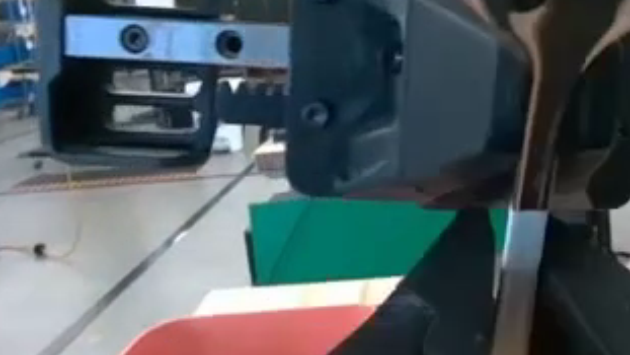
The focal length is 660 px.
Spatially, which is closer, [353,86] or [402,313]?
[402,313]

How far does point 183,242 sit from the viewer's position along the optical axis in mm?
3920

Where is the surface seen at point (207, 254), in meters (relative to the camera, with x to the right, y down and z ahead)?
(-0.542, 0.400, 3.687)

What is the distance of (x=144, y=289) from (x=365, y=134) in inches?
132.20

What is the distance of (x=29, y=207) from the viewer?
4996mm

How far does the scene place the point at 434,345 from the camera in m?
0.062

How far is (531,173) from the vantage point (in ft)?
0.272

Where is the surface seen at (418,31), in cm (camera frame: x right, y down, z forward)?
(1.6, -2.2, 9.9)

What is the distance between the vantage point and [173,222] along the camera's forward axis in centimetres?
429.4

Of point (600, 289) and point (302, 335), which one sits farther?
point (302, 335)

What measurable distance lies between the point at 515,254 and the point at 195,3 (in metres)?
0.100

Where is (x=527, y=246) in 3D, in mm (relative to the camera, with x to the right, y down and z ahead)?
(28, 9, 84)

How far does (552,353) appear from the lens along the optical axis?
7.7 cm

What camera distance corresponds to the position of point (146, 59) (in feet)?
0.487

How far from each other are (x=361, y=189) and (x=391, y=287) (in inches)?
27.26

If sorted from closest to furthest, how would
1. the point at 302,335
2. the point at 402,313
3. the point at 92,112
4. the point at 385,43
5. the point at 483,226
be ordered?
the point at 402,313 → the point at 483,226 → the point at 385,43 → the point at 92,112 → the point at 302,335

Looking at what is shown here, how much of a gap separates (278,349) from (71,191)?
498.7 cm

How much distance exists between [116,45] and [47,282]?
372.7cm

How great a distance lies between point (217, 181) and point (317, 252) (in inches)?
138.26

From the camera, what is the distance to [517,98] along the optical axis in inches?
3.27

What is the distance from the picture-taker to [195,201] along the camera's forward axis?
15.377 feet

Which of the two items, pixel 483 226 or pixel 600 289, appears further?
pixel 483 226

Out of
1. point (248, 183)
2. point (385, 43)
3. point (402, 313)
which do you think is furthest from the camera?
point (248, 183)
